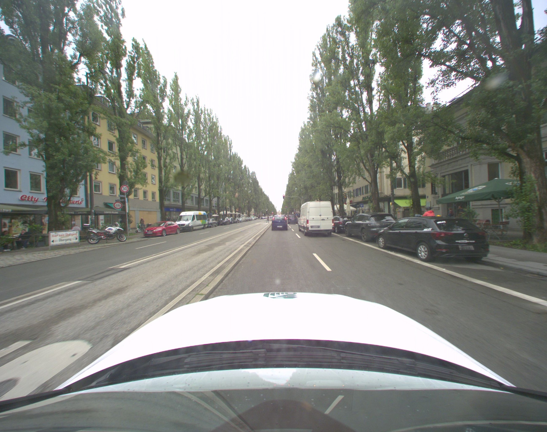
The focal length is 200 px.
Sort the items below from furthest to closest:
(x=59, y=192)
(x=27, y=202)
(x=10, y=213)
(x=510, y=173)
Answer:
(x=27, y=202), (x=59, y=192), (x=10, y=213), (x=510, y=173)

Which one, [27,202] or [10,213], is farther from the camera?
[27,202]

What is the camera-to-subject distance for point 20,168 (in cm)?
1777

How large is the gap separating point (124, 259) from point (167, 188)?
906 inches

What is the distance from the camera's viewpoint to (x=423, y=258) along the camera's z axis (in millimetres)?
6570

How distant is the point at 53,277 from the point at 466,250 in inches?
464

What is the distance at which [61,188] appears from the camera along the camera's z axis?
14.5 meters

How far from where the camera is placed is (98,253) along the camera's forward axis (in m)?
10.5

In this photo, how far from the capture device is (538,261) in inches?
228

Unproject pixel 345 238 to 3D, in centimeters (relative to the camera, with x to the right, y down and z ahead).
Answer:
(422, 147, 1268)

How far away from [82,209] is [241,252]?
19907 millimetres

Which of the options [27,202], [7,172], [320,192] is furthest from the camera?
[320,192]

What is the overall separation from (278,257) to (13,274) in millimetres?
8620

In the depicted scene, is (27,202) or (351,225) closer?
(351,225)

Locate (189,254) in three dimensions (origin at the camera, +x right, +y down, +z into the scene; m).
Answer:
(-3.33, 1.50, 7.79)

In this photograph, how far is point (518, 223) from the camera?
807cm

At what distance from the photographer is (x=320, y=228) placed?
1429 cm

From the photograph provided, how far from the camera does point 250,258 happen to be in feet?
24.3

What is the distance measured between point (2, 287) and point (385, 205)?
34883mm

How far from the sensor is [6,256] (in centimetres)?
1003

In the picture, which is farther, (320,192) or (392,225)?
(320,192)

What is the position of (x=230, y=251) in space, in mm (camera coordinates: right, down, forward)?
(-1878, 1482, 8298)

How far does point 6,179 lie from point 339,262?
87.7ft
